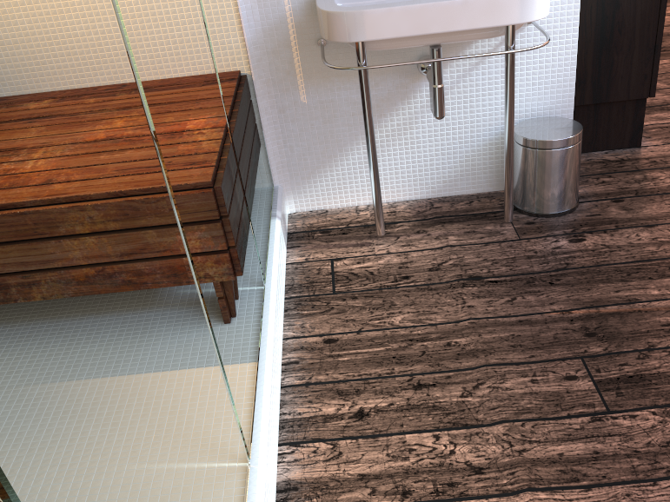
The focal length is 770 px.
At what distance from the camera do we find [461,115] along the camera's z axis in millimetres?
2606

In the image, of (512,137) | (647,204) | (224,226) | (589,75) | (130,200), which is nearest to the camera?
(130,200)

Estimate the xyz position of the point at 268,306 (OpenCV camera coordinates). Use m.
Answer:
(-0.17, 0.15, 2.03)

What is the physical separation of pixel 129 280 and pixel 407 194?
1.94 metres

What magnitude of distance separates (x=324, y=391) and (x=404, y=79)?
1.14 m

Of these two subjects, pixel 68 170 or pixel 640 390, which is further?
pixel 640 390

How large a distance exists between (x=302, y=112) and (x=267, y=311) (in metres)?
0.85

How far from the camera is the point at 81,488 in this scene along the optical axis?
684 mm

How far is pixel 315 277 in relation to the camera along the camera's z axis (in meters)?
2.38

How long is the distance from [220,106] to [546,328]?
101 cm

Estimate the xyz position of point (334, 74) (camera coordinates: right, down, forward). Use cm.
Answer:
(0, -57, 252)

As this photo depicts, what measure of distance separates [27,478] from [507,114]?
193 centimetres

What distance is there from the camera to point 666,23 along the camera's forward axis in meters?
4.46

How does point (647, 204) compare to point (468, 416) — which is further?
point (647, 204)

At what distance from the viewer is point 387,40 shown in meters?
2.18

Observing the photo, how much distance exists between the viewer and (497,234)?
2.49 metres

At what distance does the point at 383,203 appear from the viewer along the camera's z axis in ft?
9.12

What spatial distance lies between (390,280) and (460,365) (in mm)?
454

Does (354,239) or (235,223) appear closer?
(235,223)

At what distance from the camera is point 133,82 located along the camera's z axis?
1042 millimetres

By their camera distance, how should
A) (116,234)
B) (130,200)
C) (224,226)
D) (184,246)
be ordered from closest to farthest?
(116,234) < (130,200) < (184,246) < (224,226)

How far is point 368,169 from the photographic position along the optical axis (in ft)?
8.88

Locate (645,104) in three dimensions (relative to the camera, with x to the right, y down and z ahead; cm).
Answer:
(116, -55, 288)
